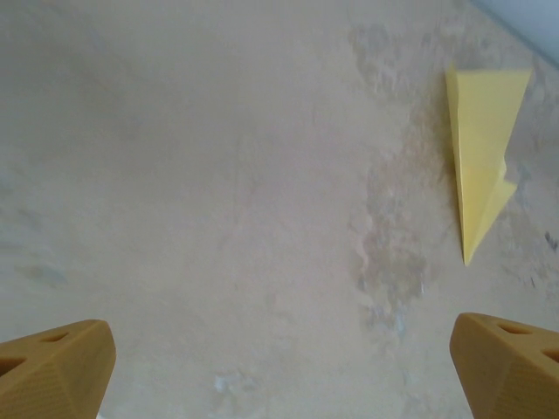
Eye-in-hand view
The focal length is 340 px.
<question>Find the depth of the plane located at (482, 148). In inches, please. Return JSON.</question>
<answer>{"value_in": 13.2}</answer>
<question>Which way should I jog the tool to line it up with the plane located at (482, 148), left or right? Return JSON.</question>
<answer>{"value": "right"}</answer>
